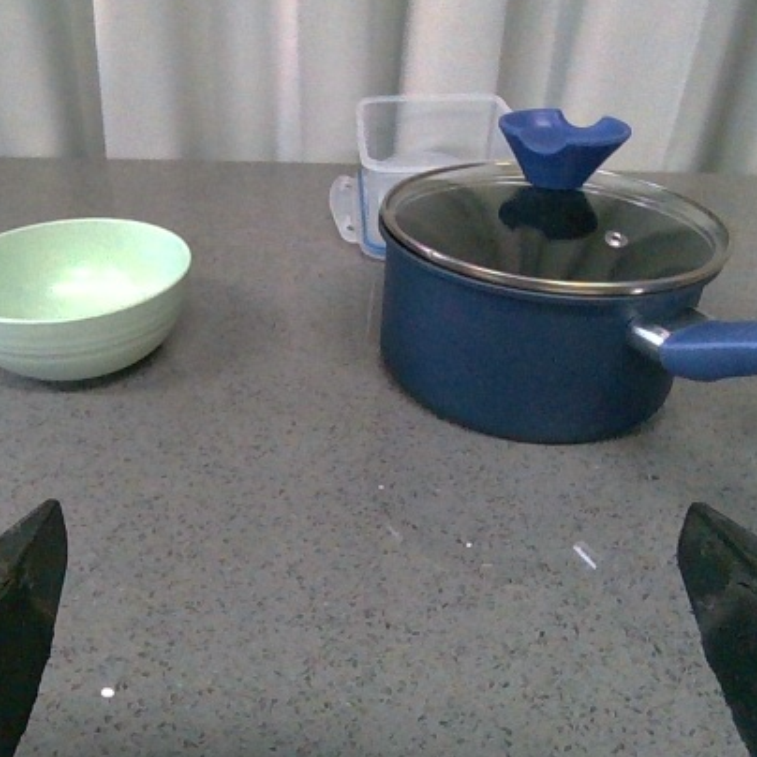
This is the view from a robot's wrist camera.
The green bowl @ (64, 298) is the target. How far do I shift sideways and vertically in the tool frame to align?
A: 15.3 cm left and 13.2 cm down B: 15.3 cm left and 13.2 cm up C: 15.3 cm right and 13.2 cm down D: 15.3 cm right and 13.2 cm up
A

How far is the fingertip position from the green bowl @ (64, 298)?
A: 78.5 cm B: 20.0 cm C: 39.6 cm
C

